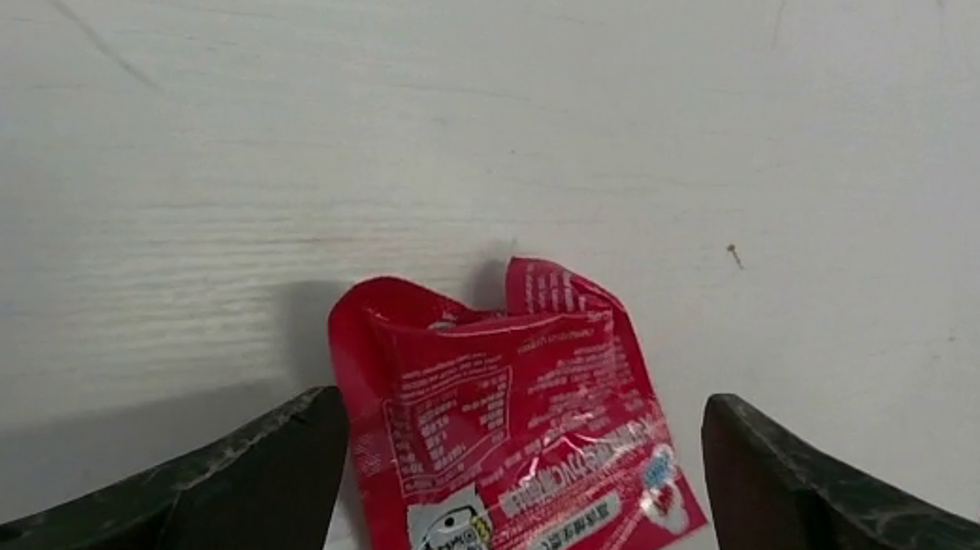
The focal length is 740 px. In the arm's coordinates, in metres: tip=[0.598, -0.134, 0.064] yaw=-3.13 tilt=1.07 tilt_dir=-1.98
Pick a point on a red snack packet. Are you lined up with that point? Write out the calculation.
Red snack packet: pixel (517, 469)
Going straight down, the gripper lands at: (459, 402)
Offset right in the picture ≈ 0.018 m
Offset up in the picture ≈ -0.017 m
Picture right, in the arm's axes = (cos(yaw), sin(yaw)) = (cos(-3.13), sin(-3.13)) = (-1.000, -0.012)
Picture up, in the arm's axes = (-sin(yaw), cos(yaw)) = (0.012, -1.000)
Move = offset right × picture right + offset up × picture up = 0.018 × (-1.000, -0.012) + (-0.017) × (0.012, -1.000) = (-0.018, 0.017) m
Target = tip + move = (0.598, -0.134) + (-0.018, 0.017) = (0.580, -0.117) m
Length of the move = √((-0.018)² + 0.017²) = 0.025 m
Lined up (within 0.02 m)? 0.025 ≥ 0.02, so no
